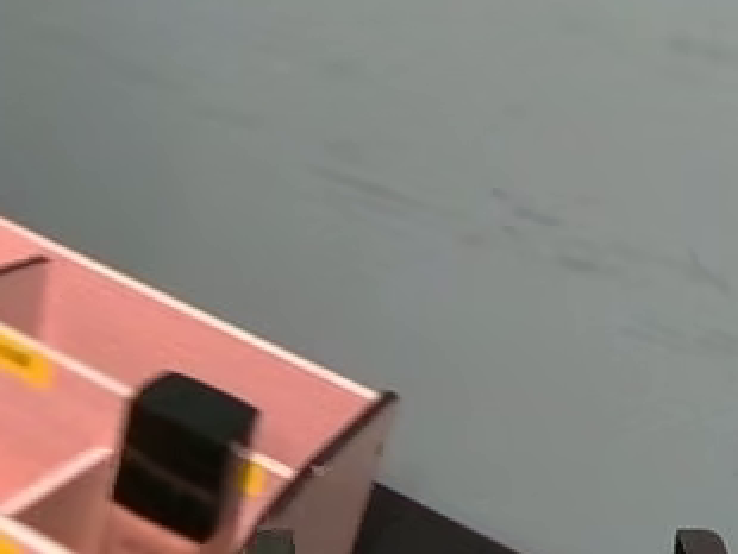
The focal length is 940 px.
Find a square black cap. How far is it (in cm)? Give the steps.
Position in the image: (182, 455)
Opposite edges: (155, 524), (211, 385)
Size in pixels = √((211 − 155)² + (524 − 385)²) = 150 px
True size ≈ 4.8 cm
Depth = focal length × true size ÷ size in pixels = 940 × 4.8 ÷ 150 = 30.1 cm
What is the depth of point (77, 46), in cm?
57.0
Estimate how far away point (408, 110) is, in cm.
50.1
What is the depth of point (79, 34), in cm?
56.7
